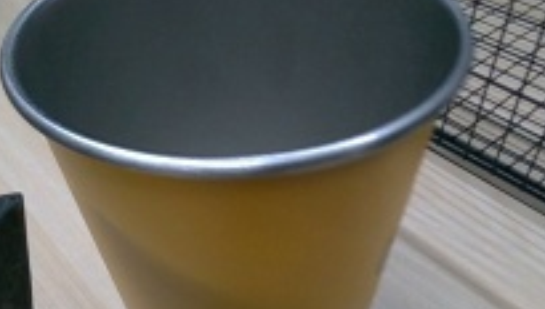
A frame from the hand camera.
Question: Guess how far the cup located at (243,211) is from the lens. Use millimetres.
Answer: 86 millimetres

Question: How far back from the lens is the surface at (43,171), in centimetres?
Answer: 24.6 centimetres

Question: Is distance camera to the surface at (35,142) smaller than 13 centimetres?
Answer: no

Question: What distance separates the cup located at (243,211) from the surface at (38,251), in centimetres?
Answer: 15.3 centimetres

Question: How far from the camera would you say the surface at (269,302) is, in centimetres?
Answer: 10.8 centimetres

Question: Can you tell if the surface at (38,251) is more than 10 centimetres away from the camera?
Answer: yes

